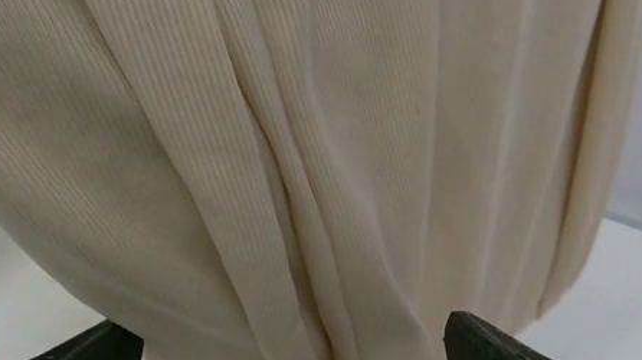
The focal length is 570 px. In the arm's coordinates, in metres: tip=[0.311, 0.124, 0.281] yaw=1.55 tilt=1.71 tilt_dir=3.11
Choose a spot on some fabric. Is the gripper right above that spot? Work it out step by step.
Fabric: pixel (288, 133)
Spot straight below the gripper: (292, 329)
Gap right in the image: about 0.002 m
Gap up in the image: about 0.001 m
Image right, in the arm's axes = (cos(yaw), sin(yaw)) = (cos(1.55), sin(1.55)) = (0.021, 1.000)
Image up, in the arm's axes = (-sin(yaw), cos(yaw)) = (-1.000, 0.021)
Move = gap right * image right + gap up * image up = 0.002 * (0.021, 1.000) + 0.001 * (-1.000, 0.021) = (-0.001, 0.002) m
New position = tip + move = (0.311, 0.124) + (-0.001, 0.002) = (0.310, 0.126) m
Distance to move = sqrt((-0.001)^2 + 0.002^2) = 0.002 m
Lined up (within 0.02 m)? 0.002 < 0.02, so yes
